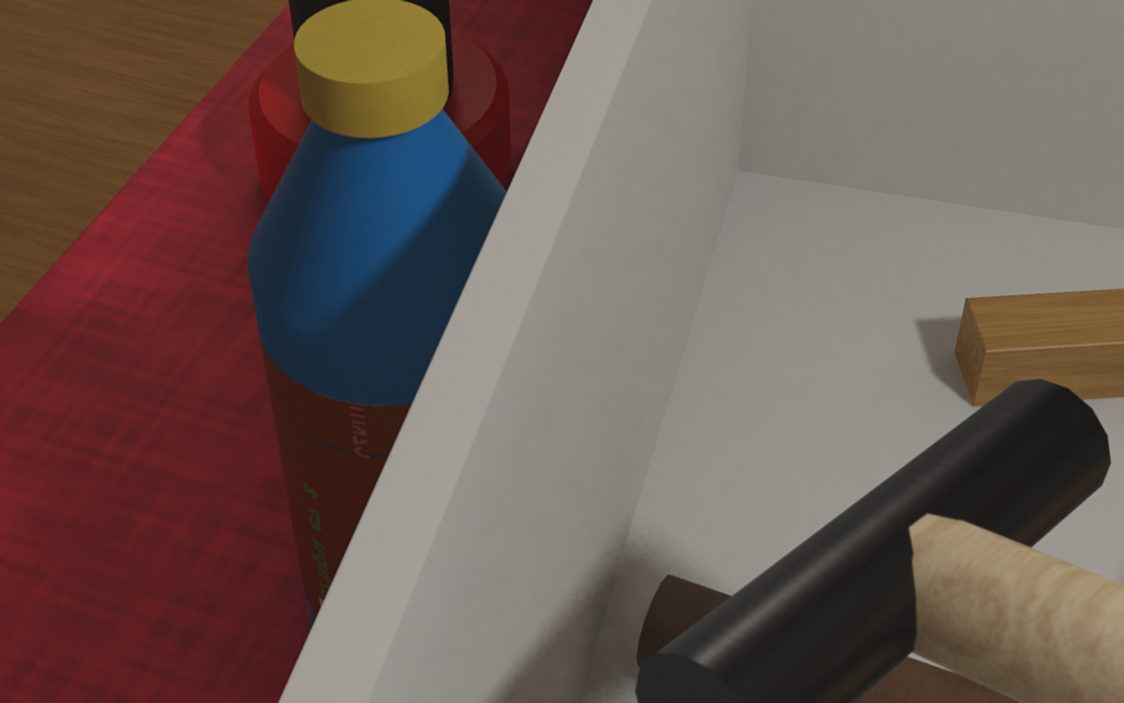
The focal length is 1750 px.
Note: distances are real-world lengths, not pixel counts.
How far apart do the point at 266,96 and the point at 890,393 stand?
226mm

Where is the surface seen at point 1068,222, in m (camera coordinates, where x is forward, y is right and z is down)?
(0.579, 0.167, -0.043)

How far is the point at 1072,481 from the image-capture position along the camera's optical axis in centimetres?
33.2

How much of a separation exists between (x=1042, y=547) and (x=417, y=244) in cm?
21.5

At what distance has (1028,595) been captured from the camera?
28.8cm

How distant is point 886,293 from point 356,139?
0.826ft

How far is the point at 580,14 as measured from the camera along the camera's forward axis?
2.217 feet

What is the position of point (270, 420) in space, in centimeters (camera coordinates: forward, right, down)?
(52.0, -8.7, 2.1)

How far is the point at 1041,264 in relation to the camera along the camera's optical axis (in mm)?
564

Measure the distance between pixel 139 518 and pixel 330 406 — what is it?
0.138 m

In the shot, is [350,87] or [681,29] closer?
[350,87]

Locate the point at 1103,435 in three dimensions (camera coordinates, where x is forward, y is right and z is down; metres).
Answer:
(0.339, 0.105, 0.016)

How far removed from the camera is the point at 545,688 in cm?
39.2

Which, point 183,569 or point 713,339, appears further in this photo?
point 713,339

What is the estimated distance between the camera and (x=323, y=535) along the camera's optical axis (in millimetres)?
415

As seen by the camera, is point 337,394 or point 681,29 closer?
point 337,394

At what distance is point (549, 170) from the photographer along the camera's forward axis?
0.331 metres

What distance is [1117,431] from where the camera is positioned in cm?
51.1

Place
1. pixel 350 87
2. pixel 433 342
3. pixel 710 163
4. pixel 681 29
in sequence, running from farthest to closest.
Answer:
pixel 710 163
pixel 681 29
pixel 433 342
pixel 350 87

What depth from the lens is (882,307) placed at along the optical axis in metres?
0.550

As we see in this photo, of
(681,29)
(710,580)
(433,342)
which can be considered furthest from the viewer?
(710,580)

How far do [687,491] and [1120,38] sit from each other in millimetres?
192

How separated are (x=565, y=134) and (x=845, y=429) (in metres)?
0.202
